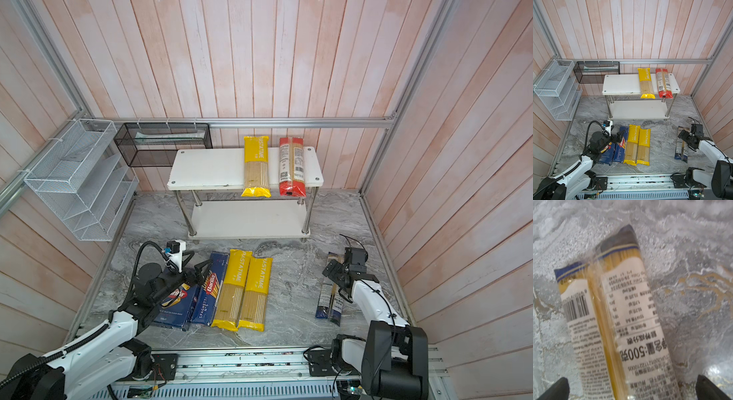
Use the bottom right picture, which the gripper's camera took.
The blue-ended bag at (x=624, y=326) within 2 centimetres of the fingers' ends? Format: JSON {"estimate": false}
